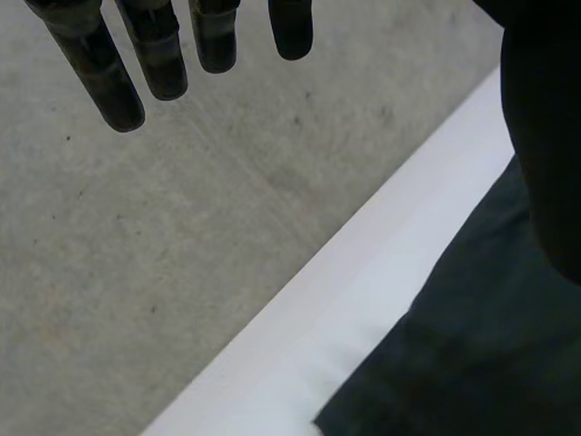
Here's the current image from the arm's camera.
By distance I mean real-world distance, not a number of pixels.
[request] For the log: distance between the spot at (277, 191) and the spot at (265, 268)? Tell me briefly.
[reply] About 4.2 inches.
[request] is the spot at (6, 181) closer than 8 inches to the camera
[reply] No.
[request] If I'm looking through this camera, how far away is the spot at (326, 69)? Tell me briefly.
[reply] Maybe 25.7 inches.
[request] Using depth, how far is the spot at (6, 181) from the spot at (506, 348)? Tell me briefly.
[reply] Somewhere around 21.2 inches.
[request] What is the distance between the camera and the spot at (265, 268)? Answer in a sentence.
[reply] The spot at (265, 268) sits about 24.4 inches away.
[request] Is it the case that the spot at (277, 191) is closer to the camera than the spot at (251, 421)?
[reply] No.
